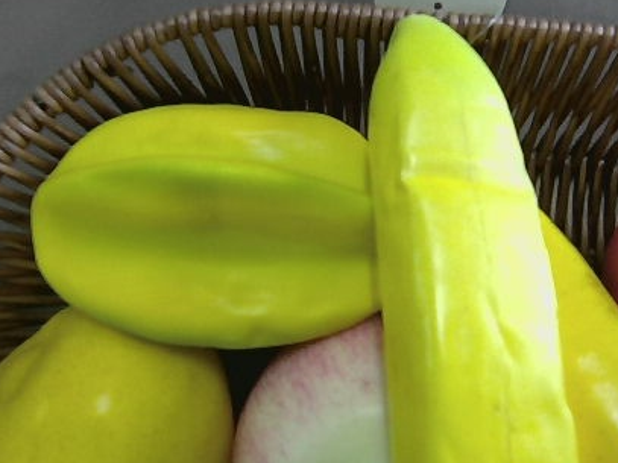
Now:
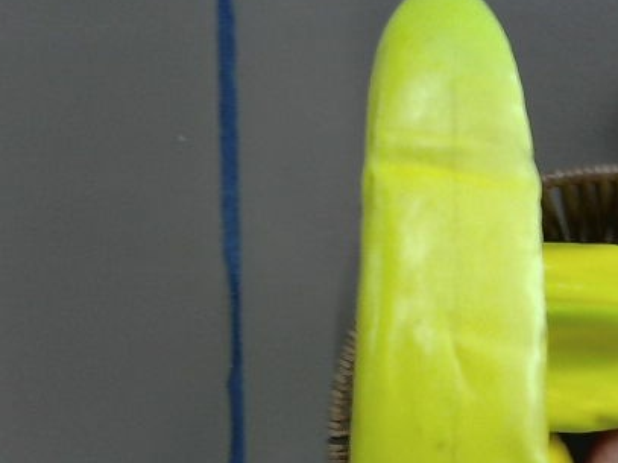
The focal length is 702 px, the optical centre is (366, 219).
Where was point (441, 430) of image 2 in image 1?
moved
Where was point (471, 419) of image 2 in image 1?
moved
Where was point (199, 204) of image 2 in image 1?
out of view
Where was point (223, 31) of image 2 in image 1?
out of view
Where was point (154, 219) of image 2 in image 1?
out of view
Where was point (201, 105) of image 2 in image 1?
out of view
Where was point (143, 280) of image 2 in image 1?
out of view
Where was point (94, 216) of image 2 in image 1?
out of view
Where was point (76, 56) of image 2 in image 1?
out of view
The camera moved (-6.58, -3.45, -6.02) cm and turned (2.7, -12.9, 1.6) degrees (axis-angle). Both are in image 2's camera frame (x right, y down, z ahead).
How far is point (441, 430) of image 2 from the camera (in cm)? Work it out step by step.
Same point in image 1: it moved, so can't triangulate
Estimated depth: about 11.0 cm
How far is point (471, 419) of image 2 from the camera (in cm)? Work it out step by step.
Same point in image 1: it moved, so can't triangulate
Estimated depth: about 11.0 cm
